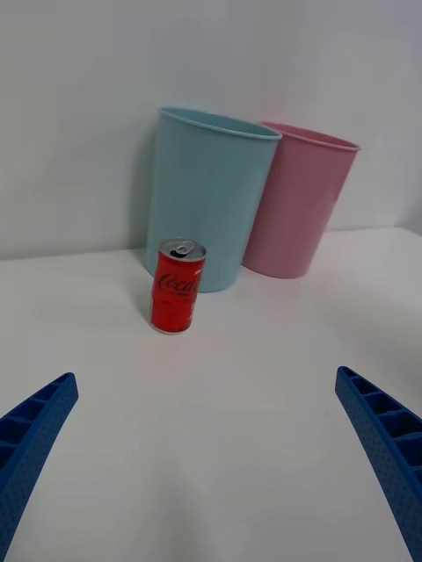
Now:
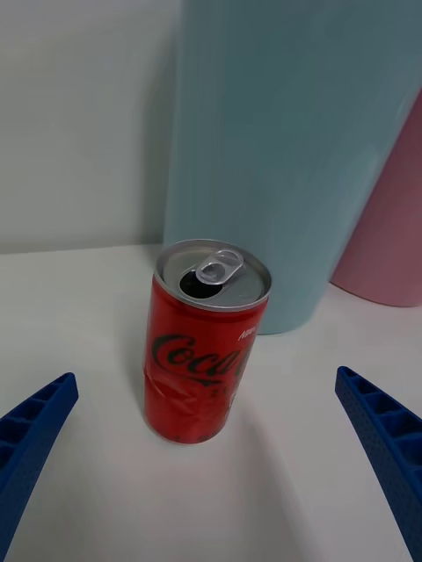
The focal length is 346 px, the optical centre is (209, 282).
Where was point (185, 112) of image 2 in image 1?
[161, 178]
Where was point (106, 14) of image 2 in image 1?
[114, 126]
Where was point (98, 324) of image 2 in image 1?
[116, 289]
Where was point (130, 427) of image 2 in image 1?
[145, 327]
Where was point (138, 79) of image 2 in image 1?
[129, 155]
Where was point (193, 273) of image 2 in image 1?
[174, 250]
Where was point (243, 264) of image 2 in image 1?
[194, 246]
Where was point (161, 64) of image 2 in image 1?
[141, 147]
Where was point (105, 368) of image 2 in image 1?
[126, 307]
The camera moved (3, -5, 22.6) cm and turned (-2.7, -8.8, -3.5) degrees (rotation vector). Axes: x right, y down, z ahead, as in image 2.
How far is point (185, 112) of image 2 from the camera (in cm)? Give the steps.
Same point in image 1: (161, 178)
Lens distortion: small
Corrected for the turn = (161, 178) rotated by (2.7, 8.8, 3.5) degrees = (221, 160)
Shift in y = 160 - 112 = 48 px
Pixels from centre = 160 - 282 = -122 px
Depth = (focal length · move down - pixels from centre · move ahead) / shift = (346 · (-5) - (-122) · 22.6) / 48 = (-1730 - (-2757.2)) / 48 = 1027.2 / 48 = 21.4 cm
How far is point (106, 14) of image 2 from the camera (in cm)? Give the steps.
Same point in image 1: (114, 126)
Lens distortion: small
Corrected for the turn = (114, 126) rotated by (2.7, 8.8, 3.5) degrees = (178, 107)
Shift in y = 107 - 14 = 93 px
Pixels from centre = 107 - 282 = -175 px
Depth = (focal length · move down - pixels from centre · move ahead) / shift = (346 · (-5) - (-175) · 22.6) / 93 = (-1730 - (-3955)) / 93 = 2225 / 93 = 23.9 cm
